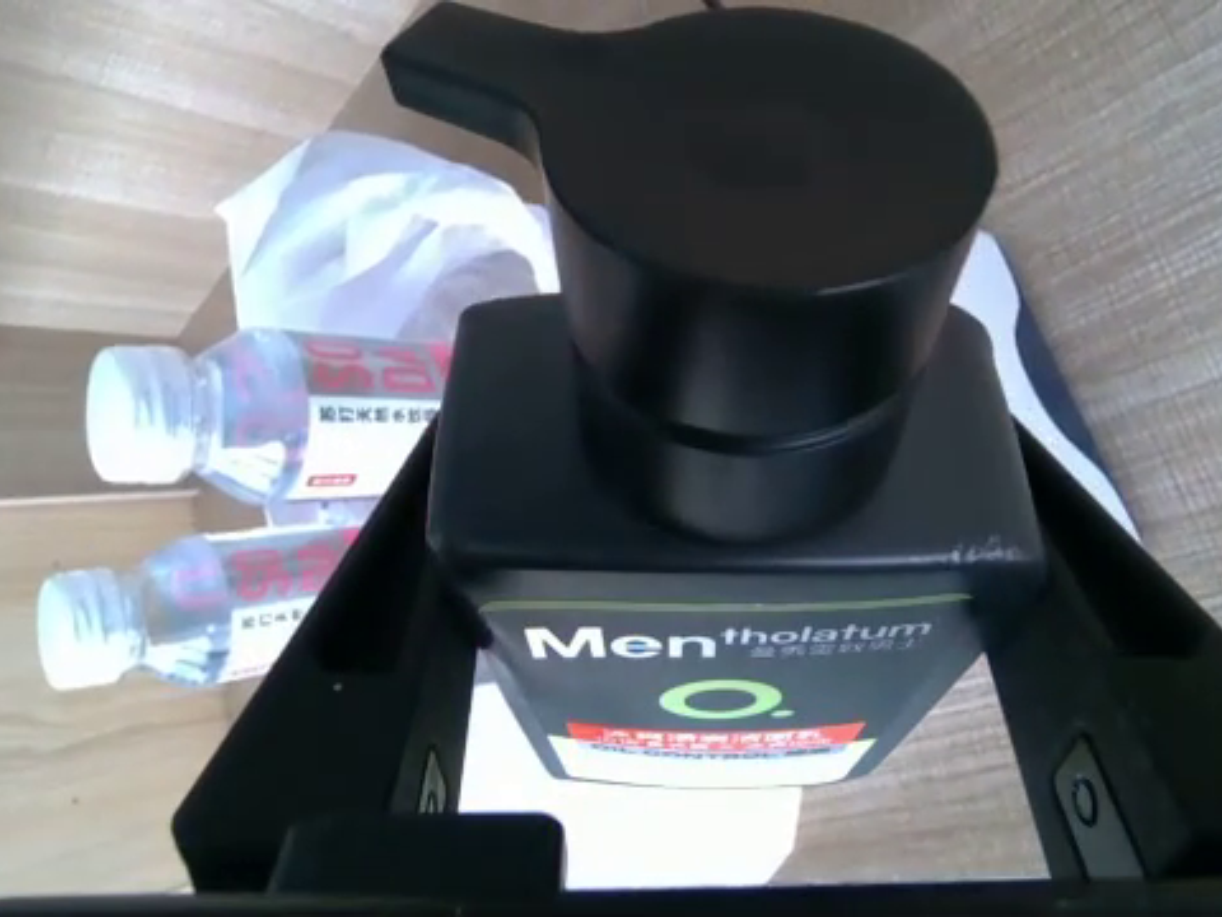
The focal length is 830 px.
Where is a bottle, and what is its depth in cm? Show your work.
Location: (194, 615)
Opposite edges: (193, 536), (207, 683)
Span in pixels = sqrt((207 - 193)**2 + (683 - 536)**2) = 148 px
Actual span ~ 5.3 cm
Depth = focal length * actual span / span in pixels = 830 * 5.3 / 148 = 29.7 cm
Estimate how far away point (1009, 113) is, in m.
0.24
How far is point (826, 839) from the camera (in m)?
0.28
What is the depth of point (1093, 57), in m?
0.22
